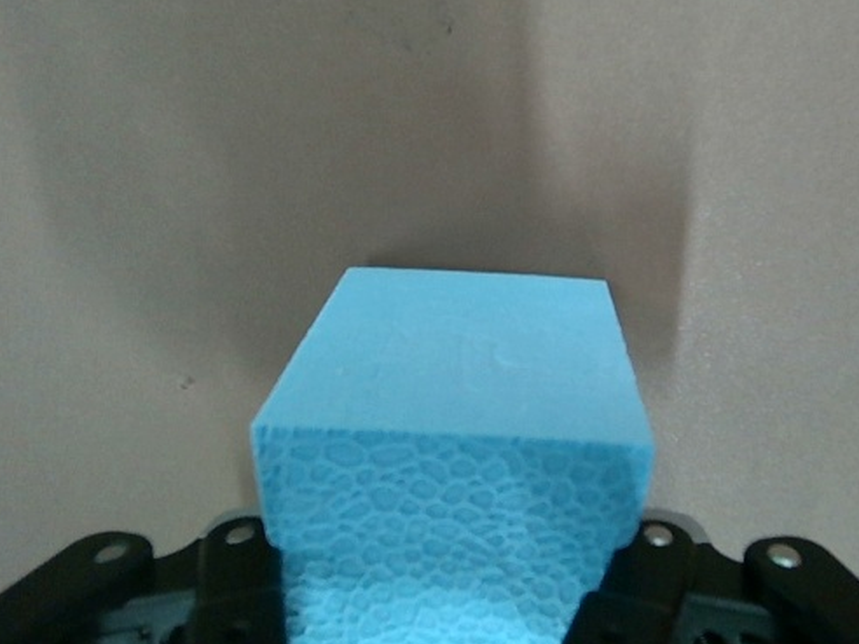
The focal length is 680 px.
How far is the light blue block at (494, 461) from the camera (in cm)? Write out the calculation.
Real size ≈ 5.8 cm
Endpoints: (255, 461), (652, 461)
Size in the image = 652 - 255 = 397 px
Distance = focal length · real size / size in the image = 680 · 5.8 / 397 = 9.9 cm
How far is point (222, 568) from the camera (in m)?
0.104
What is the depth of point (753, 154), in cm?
14.3
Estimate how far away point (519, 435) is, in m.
0.098
